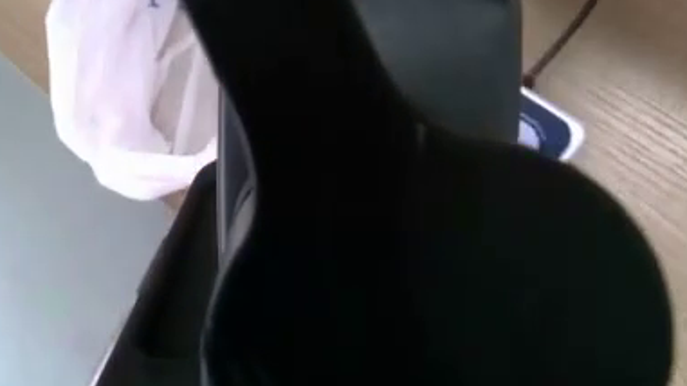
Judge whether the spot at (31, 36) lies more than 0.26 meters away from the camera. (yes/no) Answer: Yes.
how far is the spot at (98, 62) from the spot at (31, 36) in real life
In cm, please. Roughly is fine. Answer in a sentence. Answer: Going straight from the spot at (31, 36) to the spot at (98, 62) covers 12 centimeters.
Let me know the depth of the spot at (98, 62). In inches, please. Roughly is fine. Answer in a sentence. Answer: From the lens, the spot at (98, 62) is about 15 inches away.
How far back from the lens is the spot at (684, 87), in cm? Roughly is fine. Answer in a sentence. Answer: Along the camera's viewing axis, the spot at (684, 87) is 35 centimeters out.
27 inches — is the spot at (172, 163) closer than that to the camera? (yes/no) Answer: Yes.
